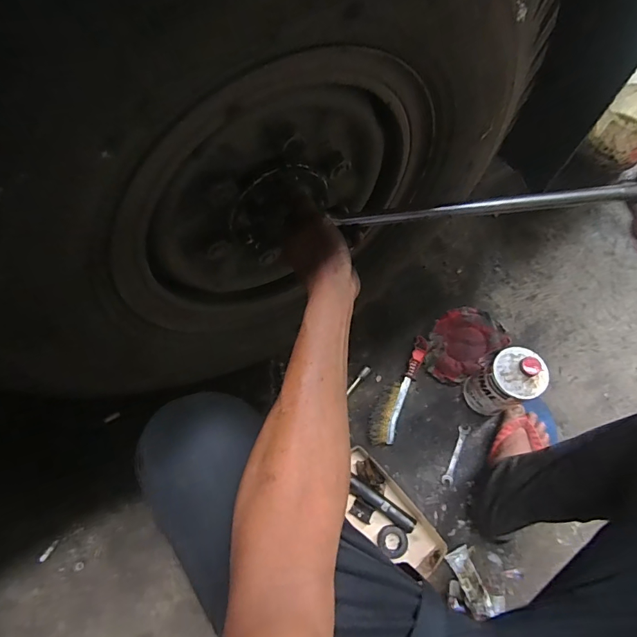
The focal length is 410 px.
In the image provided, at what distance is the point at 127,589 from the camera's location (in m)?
0.69

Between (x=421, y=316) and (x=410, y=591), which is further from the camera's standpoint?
(x=421, y=316)

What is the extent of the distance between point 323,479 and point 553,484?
0.45m

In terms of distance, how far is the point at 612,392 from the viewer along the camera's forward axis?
2.689 ft

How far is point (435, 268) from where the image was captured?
36.58 inches

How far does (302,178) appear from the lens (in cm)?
47.8

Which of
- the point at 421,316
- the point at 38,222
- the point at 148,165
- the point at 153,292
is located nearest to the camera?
the point at 38,222

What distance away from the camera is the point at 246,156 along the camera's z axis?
1.402 ft

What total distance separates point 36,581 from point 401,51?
94.5 cm

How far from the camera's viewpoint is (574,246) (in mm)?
961

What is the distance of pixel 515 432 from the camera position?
29.51 inches

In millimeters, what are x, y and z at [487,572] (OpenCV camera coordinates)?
(291, 437, 700)

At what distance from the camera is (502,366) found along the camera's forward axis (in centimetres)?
65.8

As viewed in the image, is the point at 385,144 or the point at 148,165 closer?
the point at 148,165

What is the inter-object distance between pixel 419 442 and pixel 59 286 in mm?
661

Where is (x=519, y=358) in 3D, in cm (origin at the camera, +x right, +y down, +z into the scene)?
(32.4, 6.4, 65.5)

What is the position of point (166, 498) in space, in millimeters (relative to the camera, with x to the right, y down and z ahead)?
(-126, 150, 337)

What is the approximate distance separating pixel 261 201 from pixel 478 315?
601mm

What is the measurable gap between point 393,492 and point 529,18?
2.304 feet

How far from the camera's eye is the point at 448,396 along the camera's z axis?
0.83 meters

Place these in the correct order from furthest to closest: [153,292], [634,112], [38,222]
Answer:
[634,112] → [153,292] → [38,222]

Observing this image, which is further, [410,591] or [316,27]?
[410,591]

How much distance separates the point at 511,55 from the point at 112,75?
15.23 inches
